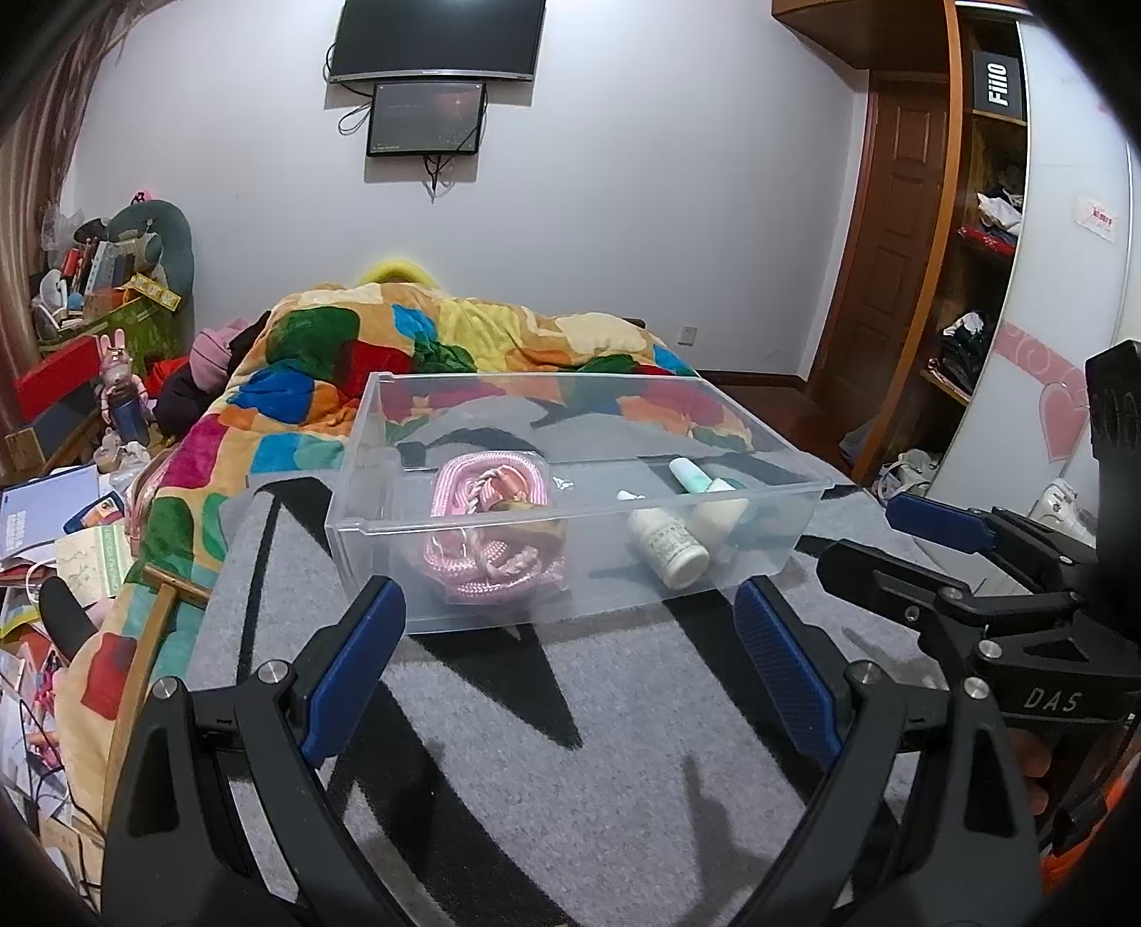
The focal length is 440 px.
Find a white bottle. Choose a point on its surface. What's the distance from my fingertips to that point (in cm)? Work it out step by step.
Where the fingertips would meet: pixel (570, 575), depth ≈ 13.1 cm
White bottle: pixel (671, 552), depth ≈ 20.4 cm
Ahead = object depth - fingertip depth = 20.4 - 13.1 = 7.3 cm
Right of the fingertips ≈ 4.9 cm
Down from the fingertips ≈ 0.9 cm
Distance = √(ahead² + right² + down²) = √(7.3² + 4.9² + 0.9²) = 8.8 cm
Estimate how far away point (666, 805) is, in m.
0.128
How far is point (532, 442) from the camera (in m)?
0.323
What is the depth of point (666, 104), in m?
1.312
